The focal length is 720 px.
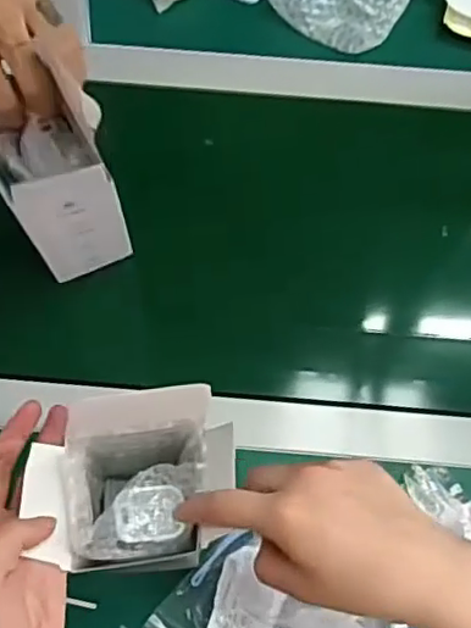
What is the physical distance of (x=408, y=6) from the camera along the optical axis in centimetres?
73.0

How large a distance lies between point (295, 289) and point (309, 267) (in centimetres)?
2.9

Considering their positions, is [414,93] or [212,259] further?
[212,259]

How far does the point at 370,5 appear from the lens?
2.378 feet

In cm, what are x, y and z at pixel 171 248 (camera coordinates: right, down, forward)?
(-7.4, -7.4, 81.9)

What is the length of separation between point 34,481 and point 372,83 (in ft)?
1.763

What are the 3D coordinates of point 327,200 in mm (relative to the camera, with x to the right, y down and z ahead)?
(100, -123, 802)

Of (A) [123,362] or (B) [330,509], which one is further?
(A) [123,362]

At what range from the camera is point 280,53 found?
72.9 cm

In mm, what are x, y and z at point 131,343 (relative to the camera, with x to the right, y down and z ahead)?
(-121, 35, 823)

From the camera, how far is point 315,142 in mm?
781

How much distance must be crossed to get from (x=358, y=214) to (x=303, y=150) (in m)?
0.093

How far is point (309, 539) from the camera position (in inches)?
12.93

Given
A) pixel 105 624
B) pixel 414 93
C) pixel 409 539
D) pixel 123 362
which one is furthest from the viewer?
pixel 123 362

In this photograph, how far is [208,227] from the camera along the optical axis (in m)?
0.817

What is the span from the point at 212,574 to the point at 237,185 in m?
0.435

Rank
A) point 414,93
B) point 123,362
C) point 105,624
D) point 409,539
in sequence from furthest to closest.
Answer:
point 123,362 > point 414,93 > point 105,624 > point 409,539

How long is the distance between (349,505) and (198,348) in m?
0.508

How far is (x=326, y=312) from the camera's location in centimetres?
84.3

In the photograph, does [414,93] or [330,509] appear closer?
[330,509]

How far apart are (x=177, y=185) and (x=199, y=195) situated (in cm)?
2.7

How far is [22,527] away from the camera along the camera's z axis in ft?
1.160

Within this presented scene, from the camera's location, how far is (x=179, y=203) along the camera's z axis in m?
0.807
